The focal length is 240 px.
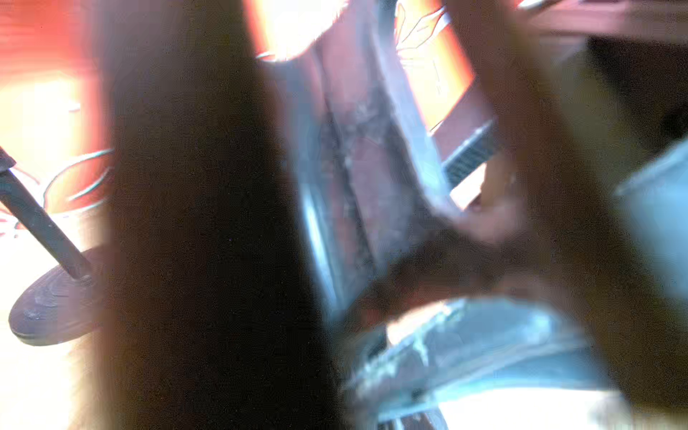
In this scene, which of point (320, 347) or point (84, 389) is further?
point (84, 389)

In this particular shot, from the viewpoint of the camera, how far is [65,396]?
18.2 centimetres

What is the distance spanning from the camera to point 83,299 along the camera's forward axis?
24.4 centimetres

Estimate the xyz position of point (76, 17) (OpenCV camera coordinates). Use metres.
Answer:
(-0.387, -0.254, 0.343)

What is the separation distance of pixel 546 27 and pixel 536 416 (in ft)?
0.724

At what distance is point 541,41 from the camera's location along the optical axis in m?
0.036

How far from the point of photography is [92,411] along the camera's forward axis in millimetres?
174

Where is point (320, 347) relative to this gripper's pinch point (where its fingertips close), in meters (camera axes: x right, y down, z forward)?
(-0.006, -0.024, -0.046)

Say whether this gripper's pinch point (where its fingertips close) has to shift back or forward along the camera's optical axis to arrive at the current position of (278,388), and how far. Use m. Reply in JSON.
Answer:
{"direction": "back", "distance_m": 0.042}

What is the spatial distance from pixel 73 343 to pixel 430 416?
0.301m

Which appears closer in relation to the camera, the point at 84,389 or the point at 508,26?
the point at 508,26

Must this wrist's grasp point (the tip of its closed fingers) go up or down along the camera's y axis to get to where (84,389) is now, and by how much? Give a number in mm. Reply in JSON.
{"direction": "down", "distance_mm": 80}

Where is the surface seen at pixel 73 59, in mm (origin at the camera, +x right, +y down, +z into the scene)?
(-402, -203, 352)

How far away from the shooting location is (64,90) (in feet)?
1.160

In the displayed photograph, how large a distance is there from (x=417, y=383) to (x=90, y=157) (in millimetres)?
565

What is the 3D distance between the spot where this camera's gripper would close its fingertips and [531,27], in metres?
0.100

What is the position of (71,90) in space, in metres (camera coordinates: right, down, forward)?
(-0.413, -0.164, 0.359)

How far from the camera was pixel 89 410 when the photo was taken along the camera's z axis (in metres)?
0.175

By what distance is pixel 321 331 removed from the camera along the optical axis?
50mm

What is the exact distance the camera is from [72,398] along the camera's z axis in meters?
0.181

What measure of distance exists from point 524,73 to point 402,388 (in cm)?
6.7

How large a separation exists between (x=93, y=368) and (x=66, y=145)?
35.7 cm

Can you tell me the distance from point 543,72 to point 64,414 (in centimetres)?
31.2

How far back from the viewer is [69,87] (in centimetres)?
35.7
